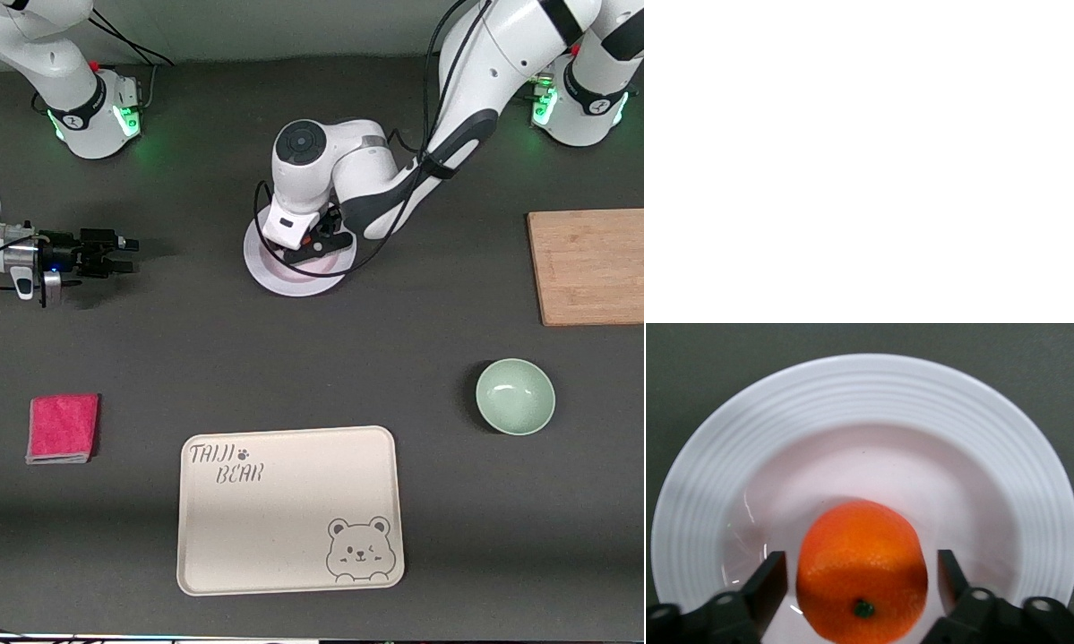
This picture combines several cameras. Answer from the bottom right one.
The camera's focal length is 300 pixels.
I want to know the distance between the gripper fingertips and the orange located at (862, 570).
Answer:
3.9 centimeters
